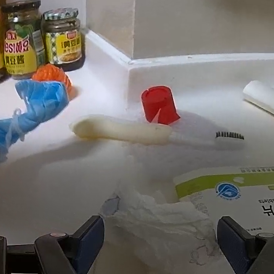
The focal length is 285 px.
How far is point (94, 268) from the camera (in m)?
0.170
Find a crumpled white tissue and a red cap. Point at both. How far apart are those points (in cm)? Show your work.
Crumpled white tissue: pixel (168, 225), depth ≈ 15.2 cm
Red cap: pixel (160, 104), depth ≈ 28.5 cm
Difference in the image plane ≈ 8.9 cm
Depth difference = 28.5 − 15.2 = 13.3 cm
Total distance = √(difference in the image plane² + depth difference²) = √(8.9² + 13.3²) = 16.0 cm
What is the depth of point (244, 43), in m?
0.383
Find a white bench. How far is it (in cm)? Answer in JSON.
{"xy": [237, 80], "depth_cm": 39.8}
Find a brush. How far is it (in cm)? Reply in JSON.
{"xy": [146, 132], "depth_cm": 27.8}
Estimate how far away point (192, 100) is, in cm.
37.1
